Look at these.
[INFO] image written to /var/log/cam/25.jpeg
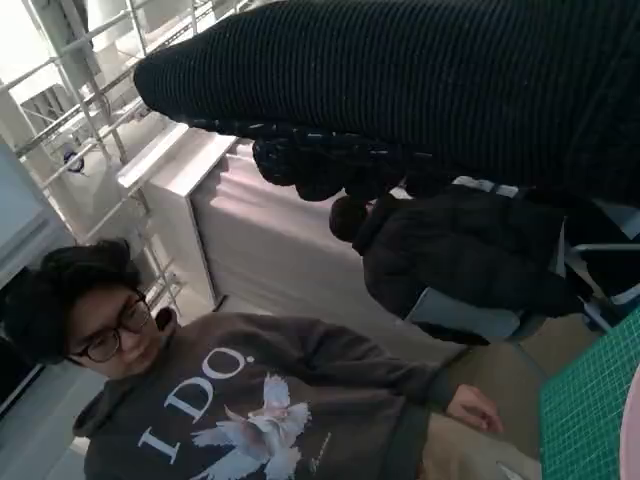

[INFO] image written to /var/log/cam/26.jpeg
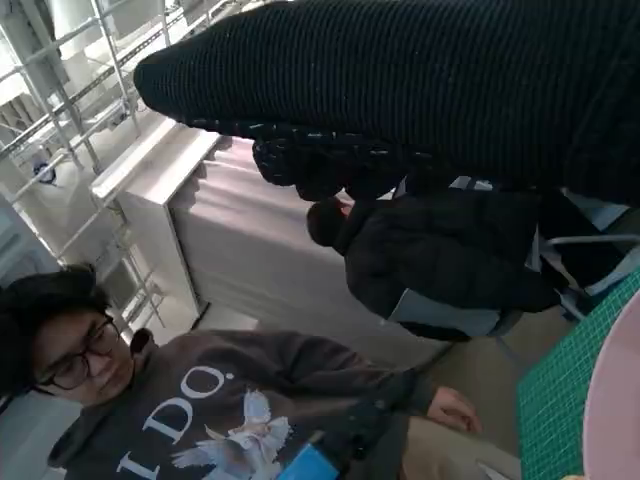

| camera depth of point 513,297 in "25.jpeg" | 1.21 metres |
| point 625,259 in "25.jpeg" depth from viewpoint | 1.50 metres |
